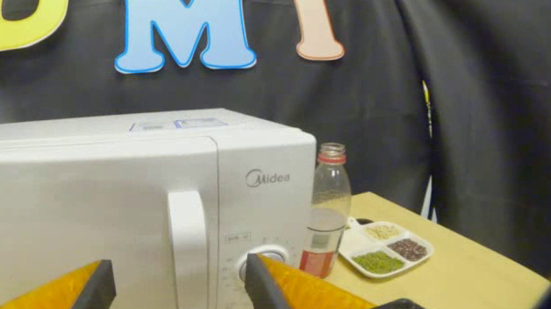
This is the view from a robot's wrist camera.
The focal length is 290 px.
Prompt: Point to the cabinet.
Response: I can't answer that: there isn't a cabinet in the photo.

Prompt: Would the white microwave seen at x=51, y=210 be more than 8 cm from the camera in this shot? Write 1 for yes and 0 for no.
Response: 1

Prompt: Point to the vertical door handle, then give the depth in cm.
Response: x=189, y=255, 17.3 cm

